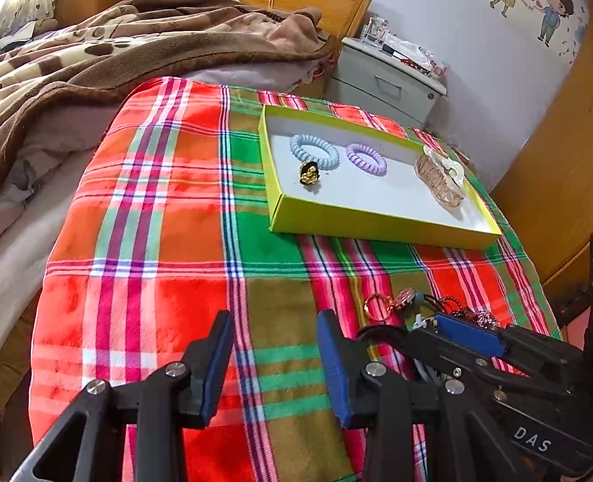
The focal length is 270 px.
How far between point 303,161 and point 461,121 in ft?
4.378

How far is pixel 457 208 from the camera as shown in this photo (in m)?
0.317

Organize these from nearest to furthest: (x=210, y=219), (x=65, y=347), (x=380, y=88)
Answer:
(x=65, y=347) < (x=210, y=219) < (x=380, y=88)

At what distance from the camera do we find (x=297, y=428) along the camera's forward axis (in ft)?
0.381

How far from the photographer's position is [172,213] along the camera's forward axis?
6.79 inches

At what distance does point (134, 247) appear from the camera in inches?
5.74

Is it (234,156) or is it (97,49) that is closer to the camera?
(234,156)

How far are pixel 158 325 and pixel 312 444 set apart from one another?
10.3cm

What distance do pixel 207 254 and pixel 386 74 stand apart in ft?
3.045

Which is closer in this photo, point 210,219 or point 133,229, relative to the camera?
point 133,229

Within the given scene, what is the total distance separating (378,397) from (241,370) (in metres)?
0.082

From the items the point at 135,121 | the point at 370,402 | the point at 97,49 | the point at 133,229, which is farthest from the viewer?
the point at 97,49

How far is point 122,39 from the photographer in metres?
0.501

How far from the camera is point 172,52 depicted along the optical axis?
0.383 metres

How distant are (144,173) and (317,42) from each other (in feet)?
2.809

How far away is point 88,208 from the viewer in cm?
15.0

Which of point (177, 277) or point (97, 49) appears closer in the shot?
point (177, 277)

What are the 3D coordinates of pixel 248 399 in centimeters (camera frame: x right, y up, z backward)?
(-2.3, -8.0, -11.9)

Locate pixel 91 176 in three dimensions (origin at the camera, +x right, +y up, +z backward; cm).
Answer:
(-16.6, 5.5, -17.2)

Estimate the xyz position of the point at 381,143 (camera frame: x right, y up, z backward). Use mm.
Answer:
(109, 123, -316)

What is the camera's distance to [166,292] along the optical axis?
0.136 meters

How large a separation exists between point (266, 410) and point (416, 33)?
151.7 cm

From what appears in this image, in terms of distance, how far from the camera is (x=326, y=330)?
10.4 centimetres
